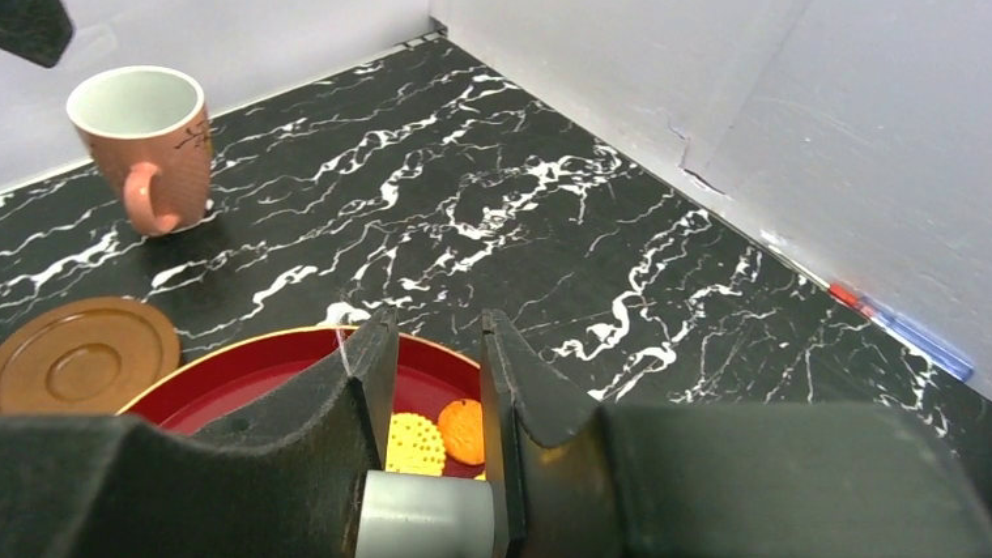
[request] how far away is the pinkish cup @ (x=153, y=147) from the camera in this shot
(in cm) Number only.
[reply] 36.2
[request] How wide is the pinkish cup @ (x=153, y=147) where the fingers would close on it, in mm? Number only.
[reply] 79
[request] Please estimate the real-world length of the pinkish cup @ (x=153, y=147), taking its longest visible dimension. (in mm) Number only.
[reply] 118
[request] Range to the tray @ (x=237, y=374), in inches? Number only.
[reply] 14.2
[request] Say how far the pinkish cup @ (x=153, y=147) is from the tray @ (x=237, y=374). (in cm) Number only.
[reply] 15.6
